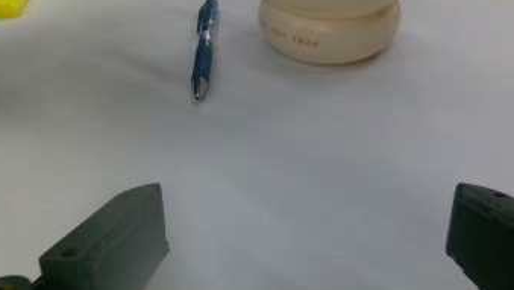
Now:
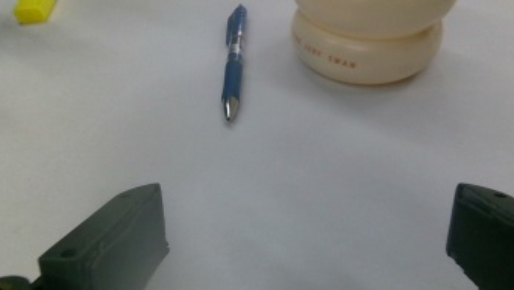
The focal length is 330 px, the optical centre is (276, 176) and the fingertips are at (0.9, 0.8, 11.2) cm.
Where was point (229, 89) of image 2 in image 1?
[199, 71]
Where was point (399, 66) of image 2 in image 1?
[361, 44]
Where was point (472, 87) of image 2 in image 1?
[431, 63]
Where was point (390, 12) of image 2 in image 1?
out of view
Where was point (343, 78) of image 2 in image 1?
[307, 58]
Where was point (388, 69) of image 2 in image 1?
[351, 48]
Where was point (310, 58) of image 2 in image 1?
[275, 40]
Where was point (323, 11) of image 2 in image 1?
out of view
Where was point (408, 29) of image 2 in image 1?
[368, 8]
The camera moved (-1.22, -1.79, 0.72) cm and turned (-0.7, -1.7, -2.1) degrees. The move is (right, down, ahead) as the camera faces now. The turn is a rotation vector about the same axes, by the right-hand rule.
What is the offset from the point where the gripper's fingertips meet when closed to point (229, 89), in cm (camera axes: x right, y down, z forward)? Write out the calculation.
Same point in image 1: (199, 71)
Lens distortion: small
Corrected for the turn = (199, 71) rotated by (0.7, 1.7, 2.1) degrees = (213, 65)
Parallax in y = 65 - 89 = -24 px
Pixels from centre = 65 - 176 = -111 px
Depth = (focal length * move down - pixels from centre * move ahead) / parallax = (330 * (-1.79) - (-111) * 0.72) / (-24) = (-590.7 - (-79.92)) / (-24) = -510.78 / (-24) = 21.3 cm
Right of the camera = (x - centre x) * depth / focal length = (229 - 276) * 21.3 / 330 = -3.0 cm
Down from the camera = (y - centre y) * depth / focal length = (89 - 176) * 21.3 / 330 = -5.6 cm
From the fingertips = (right, down, depth) - fingertips = (-3.0, -5.6, 21.3) - (0.9, 0.8, 11.2) = (-3.9, -6.4, 10.1) cm
Would the fingertips close on that exact spot? no
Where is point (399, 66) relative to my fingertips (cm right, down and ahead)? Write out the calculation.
Same point in image 1: (361, 44)
Lens distortion: small
Corrected for the turn = (361, 44) rotated by (0.7, 1.7, 2.1) degrees = (377, 42)
Parallax in y = 42 - 66 = -24 px
Pixels from centre = 42 - 176 = -134 px
Depth = (focal length * move down - pixels from centre * move ahead) / parallax = (330 * (-1.79) - (-134) * 0.72) / (-24) = (-590.7 - (-96.48)) / (-24) = -494.22 / (-24) = 20.6 cm
Right of the camera = (x - centre x) * depth / focal length = (399 - 276) * 20.6 / 330 = 7.7 cm
Down from the camera = (y - centre y) * depth / focal length = (66 - 176) * 20.6 / 330 = -6.9 cm
From the fingertips = (right, down, depth) - fingertips = (7.7, -6.9, 20.6) - (0.9, 0.8, 11.2) = (6.8, -7.7, 9.4) cm
Would the fingertips close on that exact spot? no
